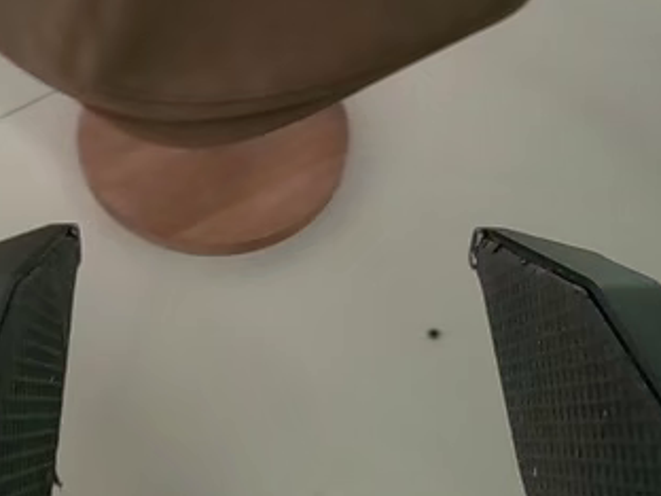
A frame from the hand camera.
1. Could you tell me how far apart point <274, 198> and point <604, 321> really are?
0.332 meters
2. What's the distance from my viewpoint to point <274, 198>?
0.405 meters
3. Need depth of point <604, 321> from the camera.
0.079 meters
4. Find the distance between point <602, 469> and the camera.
0.078 meters
